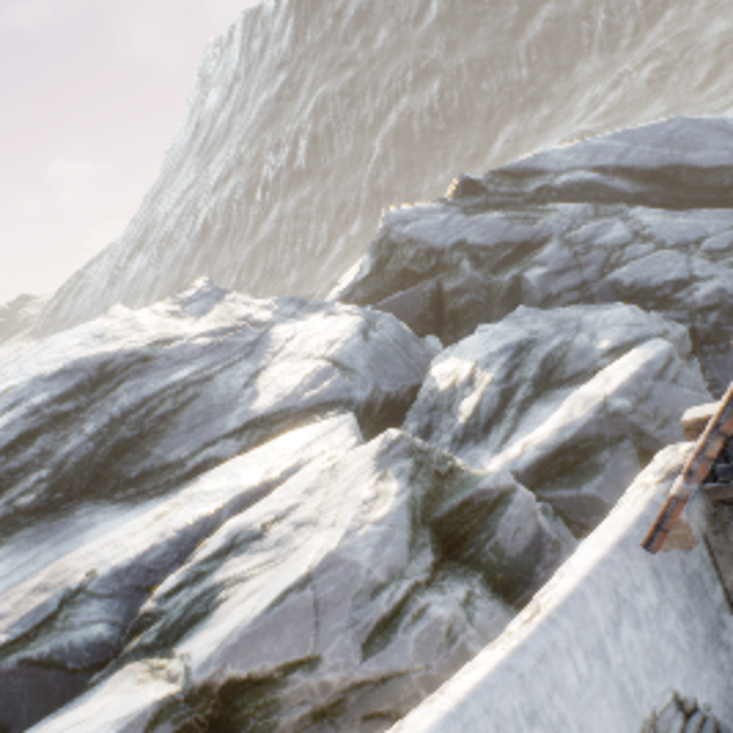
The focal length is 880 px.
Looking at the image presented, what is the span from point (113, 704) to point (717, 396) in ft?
49.7

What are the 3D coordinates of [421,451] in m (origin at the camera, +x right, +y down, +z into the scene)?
(0.74, 1.13, 12.15)

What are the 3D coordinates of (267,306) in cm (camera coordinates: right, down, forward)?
(-265, -165, 2319)

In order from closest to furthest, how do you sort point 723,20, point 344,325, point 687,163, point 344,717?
point 344,717, point 344,325, point 687,163, point 723,20

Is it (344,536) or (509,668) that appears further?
(344,536)

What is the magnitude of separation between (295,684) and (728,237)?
1732 cm

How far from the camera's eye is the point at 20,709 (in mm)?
12092

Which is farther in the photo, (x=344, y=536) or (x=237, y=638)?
(x=344, y=536)

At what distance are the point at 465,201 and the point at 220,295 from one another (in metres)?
8.39

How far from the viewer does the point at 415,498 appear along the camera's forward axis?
36.1ft

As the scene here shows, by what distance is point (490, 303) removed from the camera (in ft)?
80.5

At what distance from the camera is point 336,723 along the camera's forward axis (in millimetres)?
9139

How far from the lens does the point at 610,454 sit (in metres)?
15.1

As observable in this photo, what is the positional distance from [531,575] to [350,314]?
10964mm

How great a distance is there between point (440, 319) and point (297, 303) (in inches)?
208

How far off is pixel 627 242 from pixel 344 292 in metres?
9.73

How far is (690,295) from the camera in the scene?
21.0 metres

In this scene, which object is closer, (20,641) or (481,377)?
(20,641)

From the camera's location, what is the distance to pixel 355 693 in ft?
29.6

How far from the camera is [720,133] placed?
86.5 ft

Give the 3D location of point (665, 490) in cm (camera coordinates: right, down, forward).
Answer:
(255, 103, 764)

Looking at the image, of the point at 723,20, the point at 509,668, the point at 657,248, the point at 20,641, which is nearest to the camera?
the point at 509,668

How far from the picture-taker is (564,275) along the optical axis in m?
22.7
